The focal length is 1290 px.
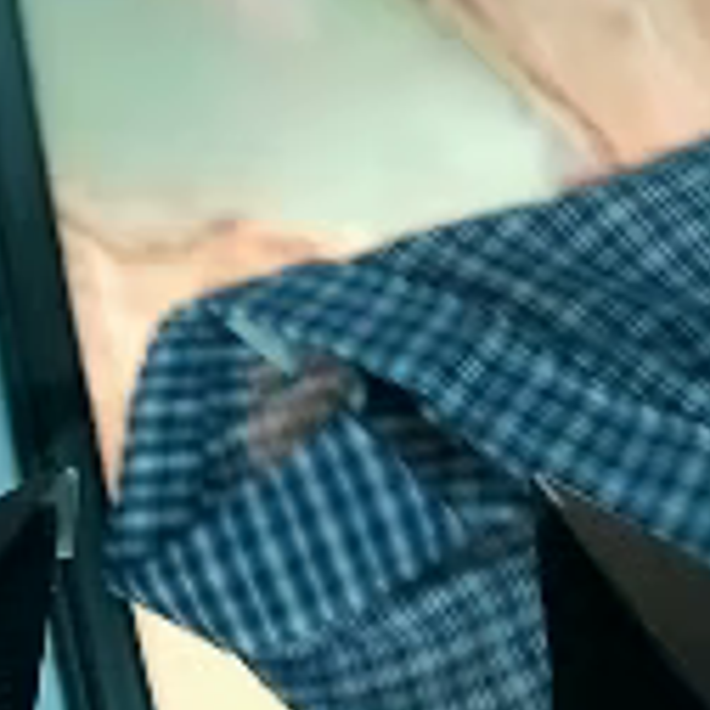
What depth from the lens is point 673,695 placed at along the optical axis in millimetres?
115

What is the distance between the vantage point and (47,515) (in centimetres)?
15.0

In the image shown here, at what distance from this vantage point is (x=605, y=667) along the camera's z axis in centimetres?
13.4

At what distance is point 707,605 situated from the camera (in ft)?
0.40

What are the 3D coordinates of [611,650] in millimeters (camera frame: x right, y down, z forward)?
(26, 30, 132)

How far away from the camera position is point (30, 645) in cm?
14.4

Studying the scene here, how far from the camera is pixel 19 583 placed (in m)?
0.14

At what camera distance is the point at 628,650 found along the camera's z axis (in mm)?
127

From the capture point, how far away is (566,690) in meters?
0.15

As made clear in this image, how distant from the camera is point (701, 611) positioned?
12.0cm

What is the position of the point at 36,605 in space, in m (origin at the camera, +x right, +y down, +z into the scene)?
(-0.036, 0.029, 0.145)

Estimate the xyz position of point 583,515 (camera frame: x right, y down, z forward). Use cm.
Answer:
(2.5, 1.8, 14.6)
